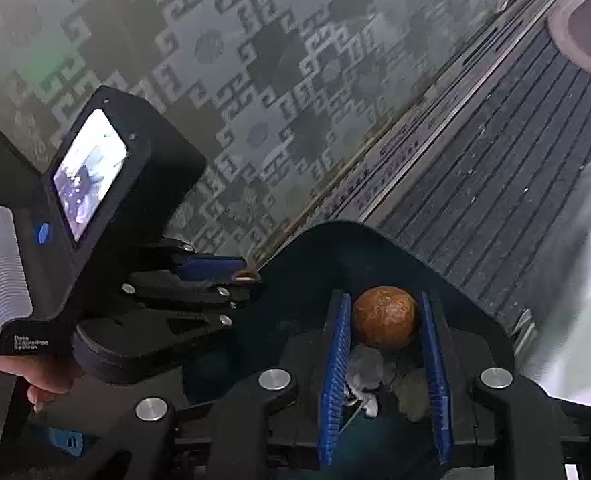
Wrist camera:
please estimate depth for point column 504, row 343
270 mm
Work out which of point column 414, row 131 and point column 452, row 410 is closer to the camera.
point column 452, row 410
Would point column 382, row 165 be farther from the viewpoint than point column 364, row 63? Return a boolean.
true
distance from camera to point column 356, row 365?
557 mm
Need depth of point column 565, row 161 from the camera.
594 mm
